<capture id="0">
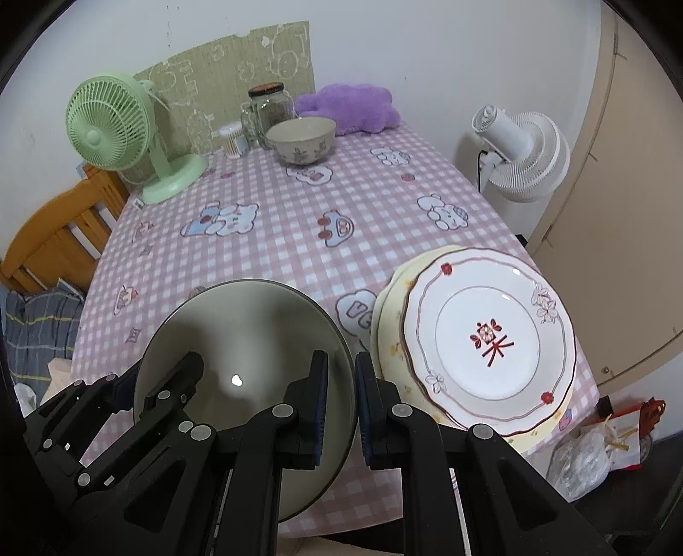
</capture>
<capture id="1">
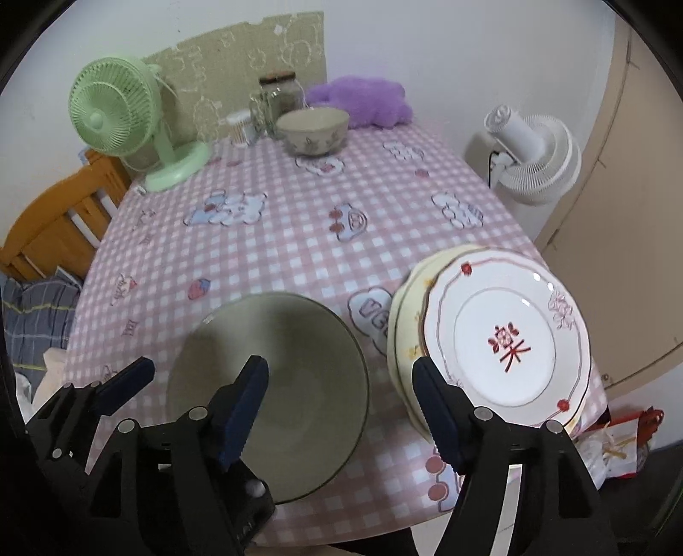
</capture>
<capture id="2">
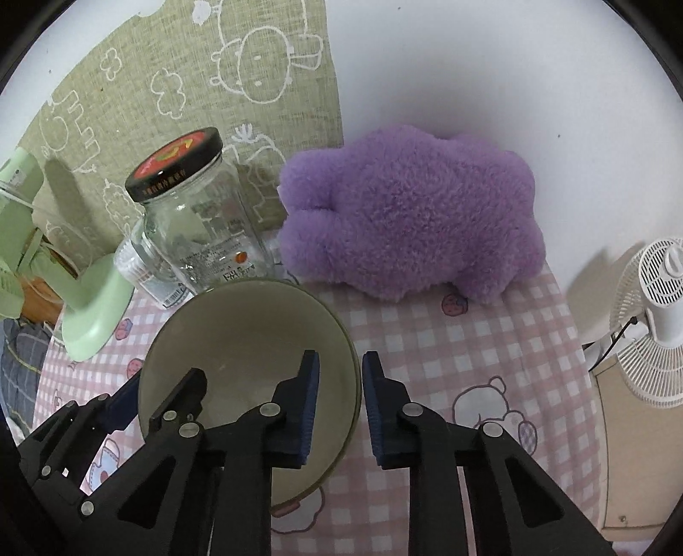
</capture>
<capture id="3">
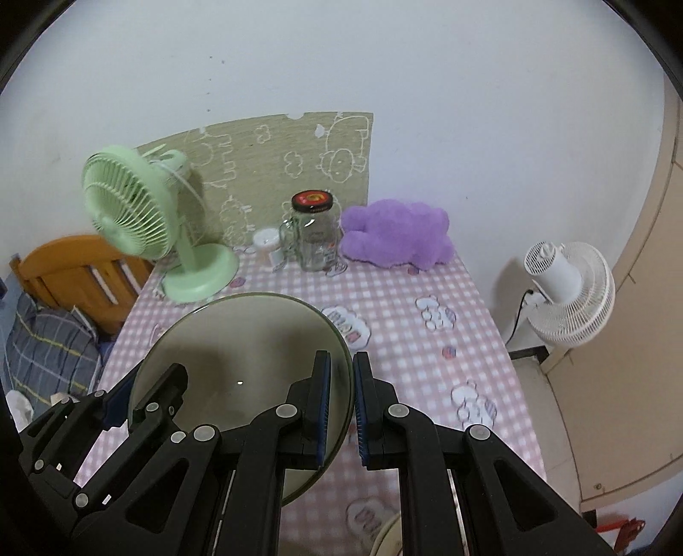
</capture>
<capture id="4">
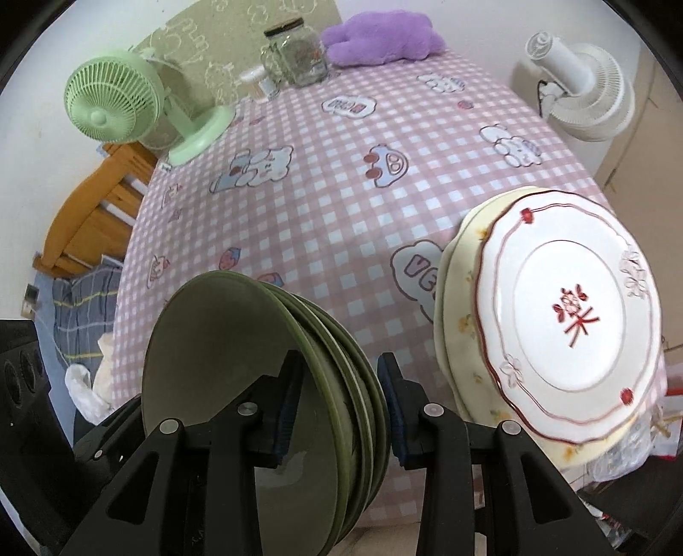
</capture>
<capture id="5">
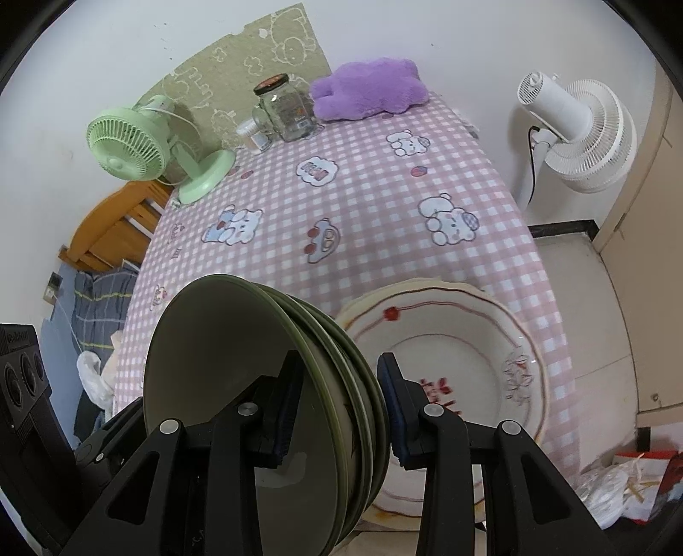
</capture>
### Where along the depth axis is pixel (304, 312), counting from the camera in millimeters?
~84 millimeters.

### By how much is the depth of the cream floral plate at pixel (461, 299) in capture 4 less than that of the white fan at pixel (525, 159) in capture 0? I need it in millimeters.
331 millimeters.

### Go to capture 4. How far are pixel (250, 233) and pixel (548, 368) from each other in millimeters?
~299 millimeters.

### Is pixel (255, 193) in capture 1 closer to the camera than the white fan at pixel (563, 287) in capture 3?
Yes.

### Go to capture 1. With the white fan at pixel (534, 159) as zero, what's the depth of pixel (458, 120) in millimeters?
~106 millimeters.

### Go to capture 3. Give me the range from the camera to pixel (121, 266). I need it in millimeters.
~566 millimeters.

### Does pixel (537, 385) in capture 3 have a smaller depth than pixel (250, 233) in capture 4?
No.

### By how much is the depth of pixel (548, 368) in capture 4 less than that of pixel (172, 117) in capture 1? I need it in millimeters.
285 millimeters.

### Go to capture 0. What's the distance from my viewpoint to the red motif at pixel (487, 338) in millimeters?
~212 millimeters.

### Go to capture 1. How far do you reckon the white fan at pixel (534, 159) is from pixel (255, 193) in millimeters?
~655 millimeters.

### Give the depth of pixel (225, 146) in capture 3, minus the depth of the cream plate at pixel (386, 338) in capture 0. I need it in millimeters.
206 millimeters.

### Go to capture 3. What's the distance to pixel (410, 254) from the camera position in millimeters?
~481 millimeters.

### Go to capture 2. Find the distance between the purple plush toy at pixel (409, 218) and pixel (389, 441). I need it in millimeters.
~132 millimeters.

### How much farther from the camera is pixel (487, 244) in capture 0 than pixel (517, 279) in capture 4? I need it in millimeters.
157 millimeters.

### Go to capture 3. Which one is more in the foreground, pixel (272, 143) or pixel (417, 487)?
Pixel (417, 487).

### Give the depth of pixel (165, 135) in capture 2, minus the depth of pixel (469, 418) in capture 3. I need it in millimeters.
-117 millimeters.

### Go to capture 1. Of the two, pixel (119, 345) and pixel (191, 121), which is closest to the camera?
Pixel (119, 345).

